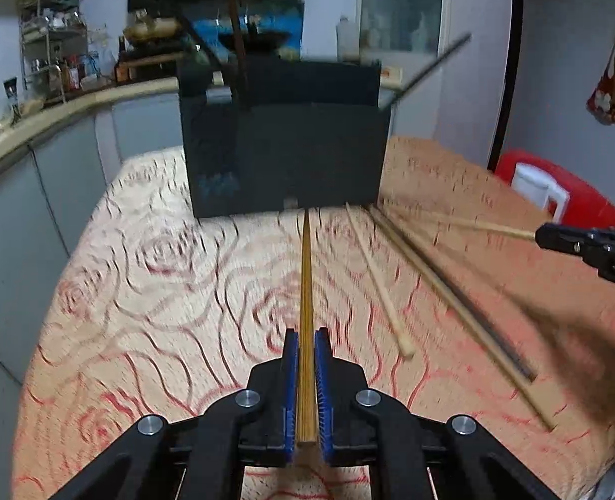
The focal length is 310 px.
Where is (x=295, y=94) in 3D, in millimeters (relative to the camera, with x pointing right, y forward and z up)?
(-12, 297, 164)

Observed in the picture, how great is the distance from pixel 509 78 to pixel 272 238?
2442 mm

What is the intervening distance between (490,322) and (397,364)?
95 millimetres

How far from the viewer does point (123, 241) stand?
277 millimetres

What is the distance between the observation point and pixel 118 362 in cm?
16.7

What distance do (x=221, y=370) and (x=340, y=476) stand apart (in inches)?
3.69

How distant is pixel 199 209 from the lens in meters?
0.307

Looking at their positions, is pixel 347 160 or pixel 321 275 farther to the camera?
pixel 347 160

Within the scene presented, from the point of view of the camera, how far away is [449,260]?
276 millimetres

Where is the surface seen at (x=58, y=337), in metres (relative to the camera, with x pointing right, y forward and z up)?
(-0.191, 0.173, -0.064)

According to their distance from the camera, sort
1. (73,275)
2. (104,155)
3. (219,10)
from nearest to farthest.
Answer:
1. (73,275)
2. (104,155)
3. (219,10)

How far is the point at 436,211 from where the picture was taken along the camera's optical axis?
35.7cm

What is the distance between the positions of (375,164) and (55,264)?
834 millimetres

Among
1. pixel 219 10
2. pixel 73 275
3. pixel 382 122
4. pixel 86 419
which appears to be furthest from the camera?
pixel 219 10

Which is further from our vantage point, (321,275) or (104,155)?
(104,155)

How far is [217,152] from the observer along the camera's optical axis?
27.6cm

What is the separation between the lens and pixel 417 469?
48 mm

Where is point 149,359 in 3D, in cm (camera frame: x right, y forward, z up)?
(-10.3, 17.3, -7.0)

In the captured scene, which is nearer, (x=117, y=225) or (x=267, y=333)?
(x=267, y=333)

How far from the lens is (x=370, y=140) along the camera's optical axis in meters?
0.304

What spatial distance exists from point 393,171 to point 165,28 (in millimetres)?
1136

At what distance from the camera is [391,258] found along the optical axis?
27.5cm

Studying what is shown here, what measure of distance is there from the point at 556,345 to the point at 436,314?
0.119 meters
